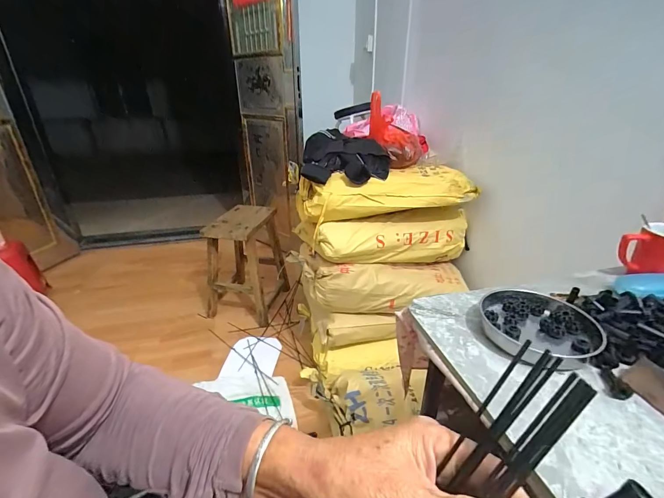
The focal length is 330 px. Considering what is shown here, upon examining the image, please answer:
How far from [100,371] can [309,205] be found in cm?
93.9

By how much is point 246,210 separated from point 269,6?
1.487 metres

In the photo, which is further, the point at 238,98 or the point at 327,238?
the point at 238,98

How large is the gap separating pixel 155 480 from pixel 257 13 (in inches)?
102.92

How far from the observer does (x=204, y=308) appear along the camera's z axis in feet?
6.151

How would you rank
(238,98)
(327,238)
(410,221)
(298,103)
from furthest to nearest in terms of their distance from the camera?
(238,98) → (298,103) → (410,221) → (327,238)

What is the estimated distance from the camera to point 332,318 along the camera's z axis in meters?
1.238

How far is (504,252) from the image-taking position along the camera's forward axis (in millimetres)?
1379

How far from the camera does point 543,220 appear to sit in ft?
4.097

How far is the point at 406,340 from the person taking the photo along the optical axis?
0.551 metres

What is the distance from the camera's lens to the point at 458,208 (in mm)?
1356

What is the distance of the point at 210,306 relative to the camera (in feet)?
5.988

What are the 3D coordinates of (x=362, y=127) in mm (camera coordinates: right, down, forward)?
(159, -623, 1681)

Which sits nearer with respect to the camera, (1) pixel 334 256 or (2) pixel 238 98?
(1) pixel 334 256

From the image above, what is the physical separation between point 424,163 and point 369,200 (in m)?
0.344

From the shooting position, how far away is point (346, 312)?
1254 mm

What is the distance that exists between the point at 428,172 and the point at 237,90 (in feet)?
6.457

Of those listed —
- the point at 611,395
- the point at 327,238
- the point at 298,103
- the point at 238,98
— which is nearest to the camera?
the point at 611,395

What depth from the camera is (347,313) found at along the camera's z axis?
1.257 metres

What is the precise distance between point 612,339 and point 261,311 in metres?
1.513

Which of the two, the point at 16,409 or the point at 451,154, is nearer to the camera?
the point at 16,409

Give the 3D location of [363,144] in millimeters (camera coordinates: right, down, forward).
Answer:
(119, -394, 1239)

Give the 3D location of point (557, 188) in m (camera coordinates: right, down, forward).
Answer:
(0.807, -0.216, 1.173)
